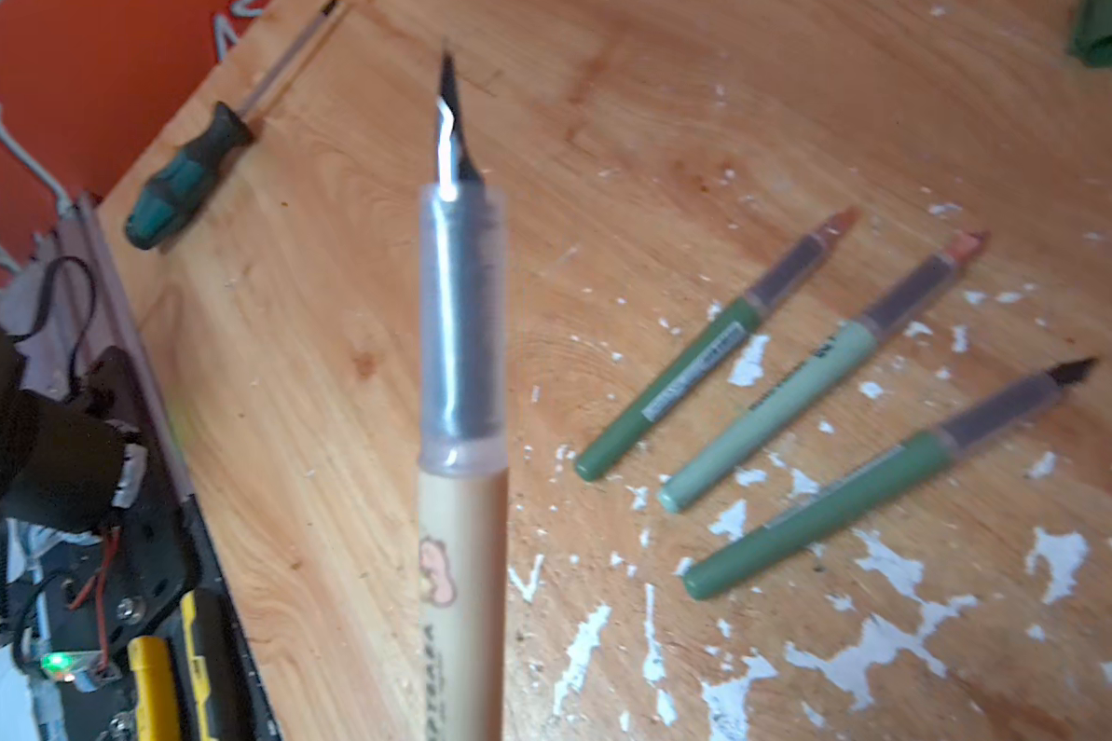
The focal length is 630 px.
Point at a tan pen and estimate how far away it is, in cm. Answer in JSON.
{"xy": [463, 460], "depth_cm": 7.9}
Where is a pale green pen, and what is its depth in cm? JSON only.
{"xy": [917, 290], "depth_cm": 19.7}
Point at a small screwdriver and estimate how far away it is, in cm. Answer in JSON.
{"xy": [171, 197], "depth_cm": 42.5}
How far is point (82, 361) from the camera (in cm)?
45.7
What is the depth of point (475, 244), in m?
0.07
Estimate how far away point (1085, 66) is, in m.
0.20
